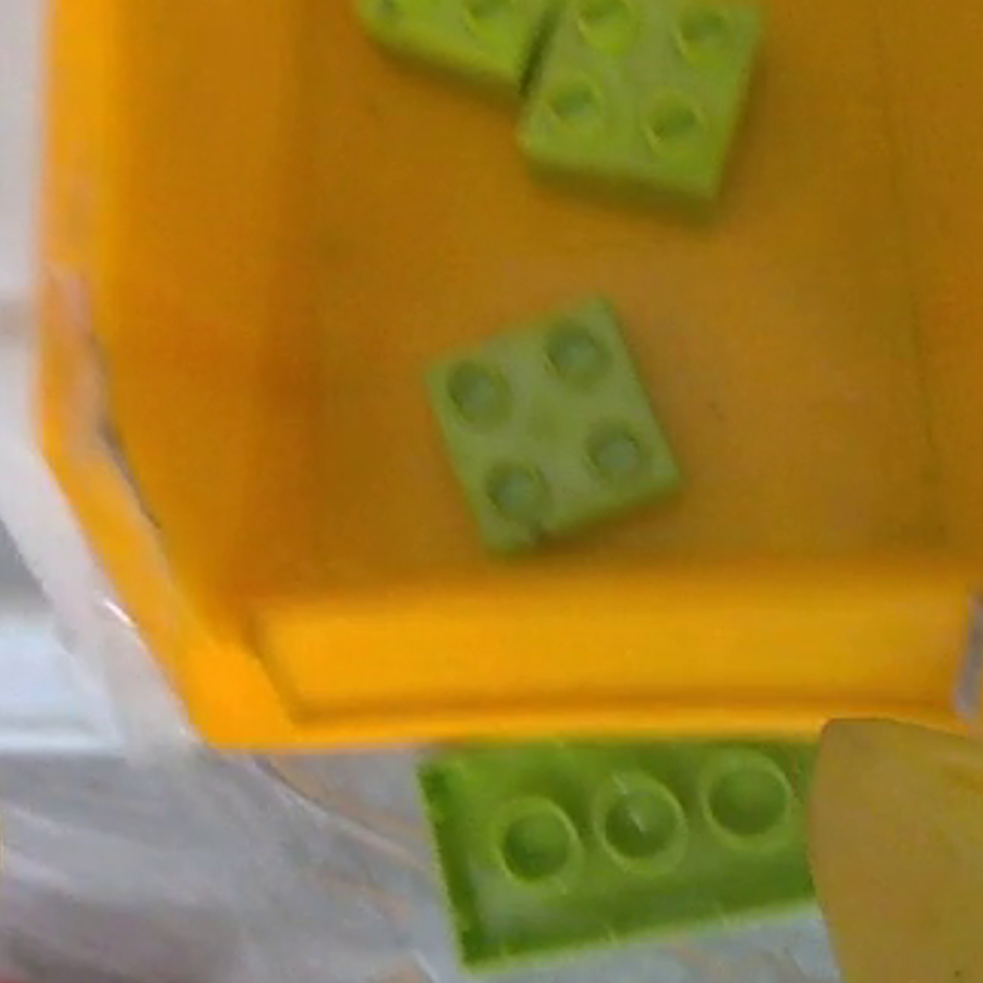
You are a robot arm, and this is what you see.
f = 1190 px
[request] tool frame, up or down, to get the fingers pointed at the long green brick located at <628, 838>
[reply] down
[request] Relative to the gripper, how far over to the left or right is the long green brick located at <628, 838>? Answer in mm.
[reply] right: 35 millimetres
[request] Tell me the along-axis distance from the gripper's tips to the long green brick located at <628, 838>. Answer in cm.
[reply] approx. 5.9 centimetres
